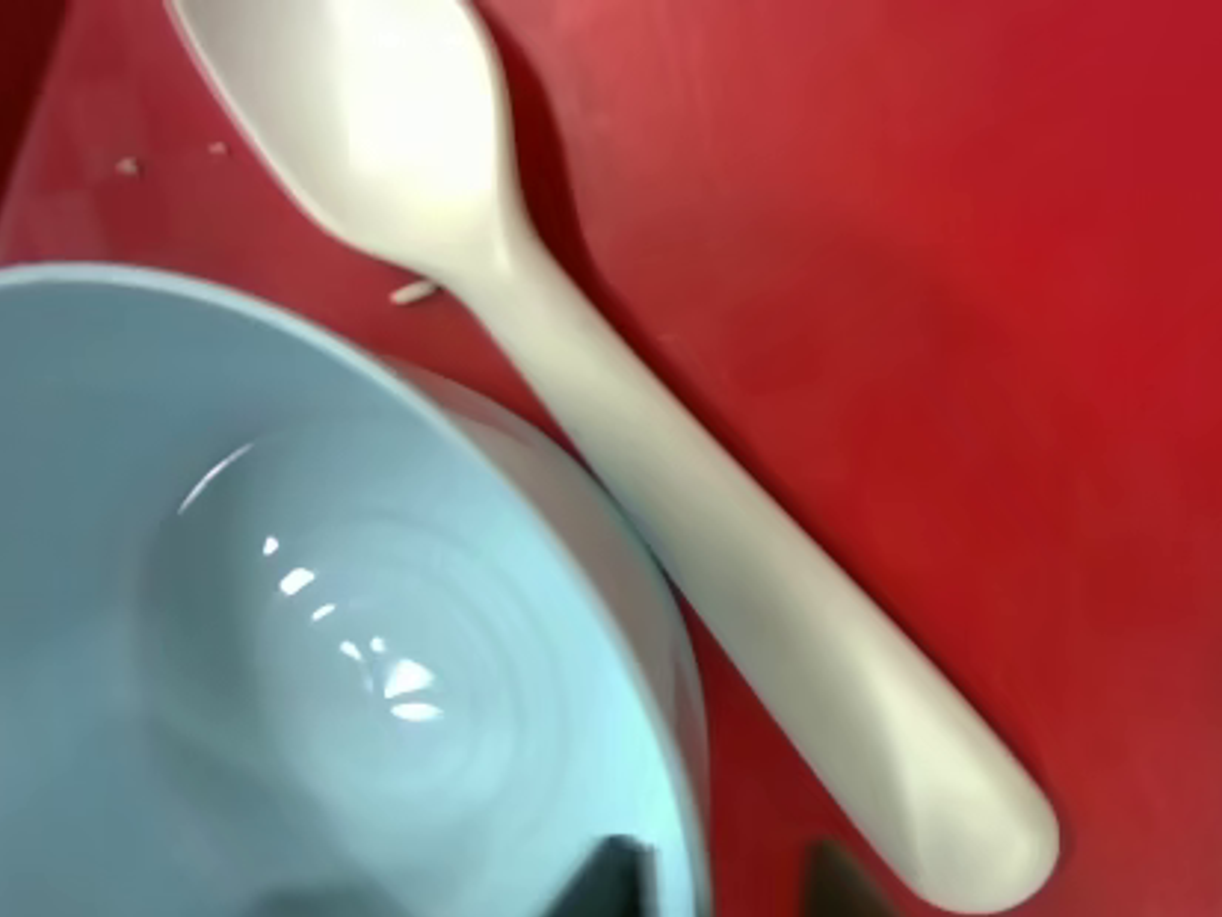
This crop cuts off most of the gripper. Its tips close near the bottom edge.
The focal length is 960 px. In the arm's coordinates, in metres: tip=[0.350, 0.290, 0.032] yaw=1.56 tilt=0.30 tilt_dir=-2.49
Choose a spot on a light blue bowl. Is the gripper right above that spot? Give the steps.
Light blue bowl: at (238, 667)
Where the gripper would land: (769, 733)
Offset right in the image ≈ -0.078 m
Offset up in the image ≈ 0.006 m
Image right, in the arm's axes = (cos(yaw), sin(yaw)) = (cos(1.56), sin(1.56)) = (0.011, 1.000)
Image up, in the arm's axes = (-sin(yaw), cos(yaw)) = (-1.000, 0.011)
Move = offset right * image right + offset up * image up = -0.078 * (0.011, 1.000) + 0.006 * (-1.000, 0.011) = (-0.007, -0.078) m
New position = tip + move = (0.350, 0.290) + (-0.007, -0.078) = (0.343, 0.212) m
Distance to move = sqrt((-0.007)^2 + (-0.078)^2) = 0.078 m
Lined up (within 0.02 m)? 0.078 >= 0.02, so no
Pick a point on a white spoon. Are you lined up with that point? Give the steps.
White spoon: at (356, 78)
Where the gripper would land: (769, 733)
Offset right in the image ≈ -0.051 m
Offset up in the image ≈ 0.084 m
Image right, in the arm's axes = (cos(yaw), sin(yaw)) = (cos(1.56), sin(1.56)) = (0.011, 1.000)
Image up, in the arm's axes = (-sin(yaw), cos(yaw)) = (-1.000, 0.011)
Move = offset right * image right + offset up * image up = -0.051 * (0.011, 1.000) + 0.084 * (-1.000, 0.011) = (-0.085, -0.050) m
New position = tip + move = (0.350, 0.290) + (-0.085, -0.050) = (0.265, 0.240) m
Distance to move = sqrt((-0.085)^2 + (-0.050)^2) = 0.099 m
Lined up (within 0.02 m)? 0.099 >= 0.02, so no
